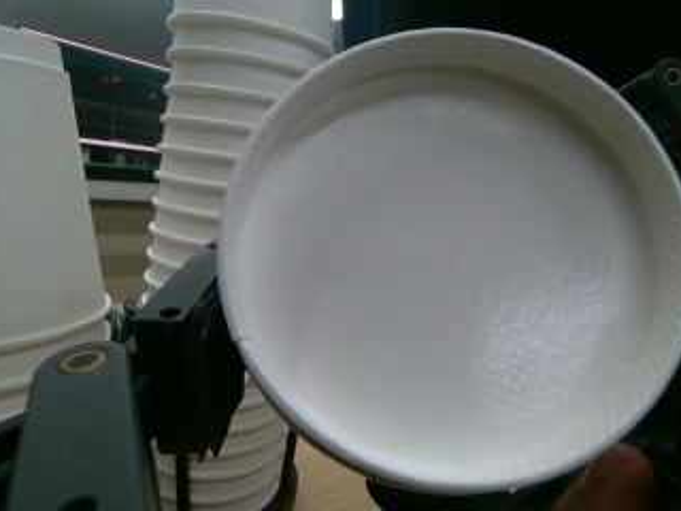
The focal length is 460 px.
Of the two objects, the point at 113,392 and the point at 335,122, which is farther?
the point at 335,122

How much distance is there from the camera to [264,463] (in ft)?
0.884

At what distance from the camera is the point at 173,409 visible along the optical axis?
78 mm

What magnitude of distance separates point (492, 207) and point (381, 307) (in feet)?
0.094

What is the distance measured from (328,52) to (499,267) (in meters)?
0.192

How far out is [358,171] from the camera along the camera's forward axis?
0.087 m

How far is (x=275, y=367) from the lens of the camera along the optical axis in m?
0.076

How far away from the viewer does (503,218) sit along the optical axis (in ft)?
0.281

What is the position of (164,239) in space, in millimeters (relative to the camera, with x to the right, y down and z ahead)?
(-89, -8, 243)

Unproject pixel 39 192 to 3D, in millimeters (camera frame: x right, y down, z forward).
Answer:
(-111, -23, 178)

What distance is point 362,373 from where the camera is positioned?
7.9 centimetres

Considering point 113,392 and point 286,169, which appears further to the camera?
point 286,169

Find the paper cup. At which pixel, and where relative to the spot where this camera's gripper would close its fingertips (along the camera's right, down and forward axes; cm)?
(458, 260), offset (0.4, -0.1, -2.6)

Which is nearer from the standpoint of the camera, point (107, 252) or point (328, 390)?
point (328, 390)

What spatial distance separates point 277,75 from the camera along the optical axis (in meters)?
0.221

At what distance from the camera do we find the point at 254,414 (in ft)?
0.844

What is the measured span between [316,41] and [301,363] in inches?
7.58

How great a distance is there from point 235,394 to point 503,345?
0.052m
